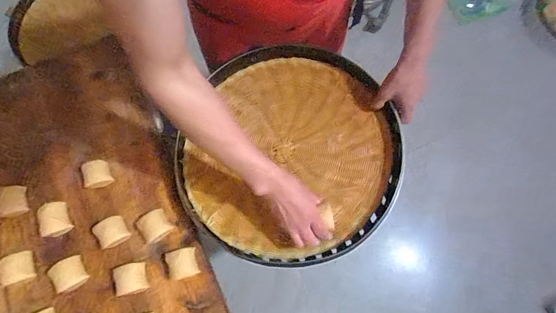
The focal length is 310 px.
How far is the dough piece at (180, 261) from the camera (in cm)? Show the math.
Opposite edges: (167, 267), (196, 260)
Real size: about 5.9 cm
Size in the image = sqrt((196 - 167)^2 + (267 - 260)^2) = 30 px
Depth = focal length * real size / size in the image = 310 * 5.9 / 30 = 61.0 cm
